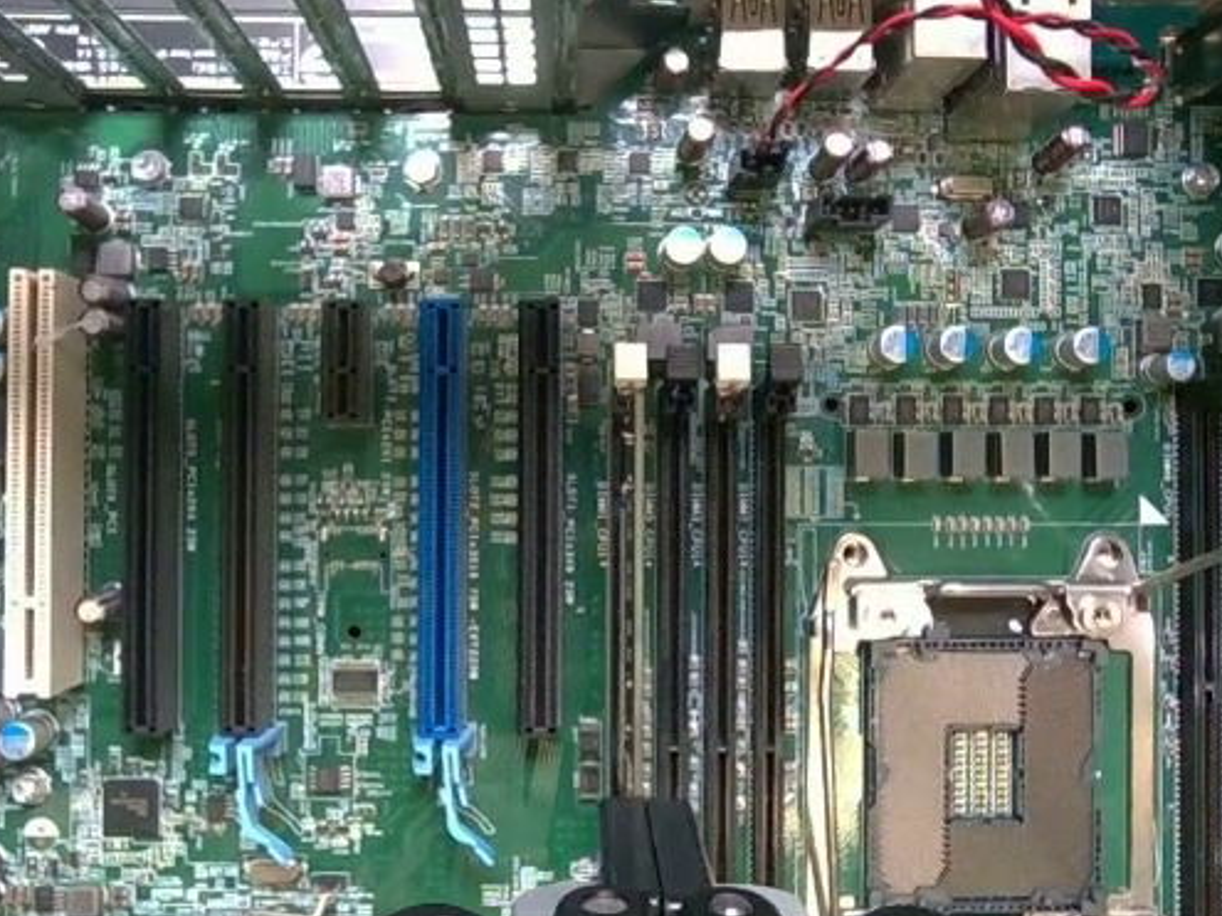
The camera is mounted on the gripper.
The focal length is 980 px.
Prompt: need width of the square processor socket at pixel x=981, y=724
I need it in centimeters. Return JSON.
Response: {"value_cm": 5.0}

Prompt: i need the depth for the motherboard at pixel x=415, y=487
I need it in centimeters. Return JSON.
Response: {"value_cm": 20.9}

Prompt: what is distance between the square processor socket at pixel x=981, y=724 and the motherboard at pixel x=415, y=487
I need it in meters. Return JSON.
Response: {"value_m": 0.133}

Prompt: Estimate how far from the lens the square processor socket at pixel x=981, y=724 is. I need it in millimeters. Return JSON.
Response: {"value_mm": 210}

